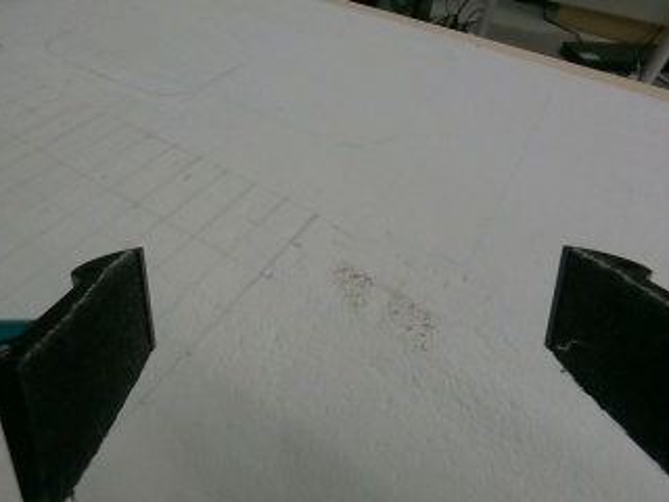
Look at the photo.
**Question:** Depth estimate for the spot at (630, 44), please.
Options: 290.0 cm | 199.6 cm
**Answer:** 199.6 cm

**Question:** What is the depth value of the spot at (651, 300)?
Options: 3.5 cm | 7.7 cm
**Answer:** 7.7 cm

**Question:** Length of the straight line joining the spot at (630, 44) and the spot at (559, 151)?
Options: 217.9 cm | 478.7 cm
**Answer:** 217.9 cm

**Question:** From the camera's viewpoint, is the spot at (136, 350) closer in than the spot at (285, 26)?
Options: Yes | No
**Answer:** Yes

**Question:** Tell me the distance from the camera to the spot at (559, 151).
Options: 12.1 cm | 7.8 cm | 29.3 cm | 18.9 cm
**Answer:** 29.3 cm

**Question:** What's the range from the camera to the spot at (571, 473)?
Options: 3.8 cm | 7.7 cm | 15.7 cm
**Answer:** 15.7 cm

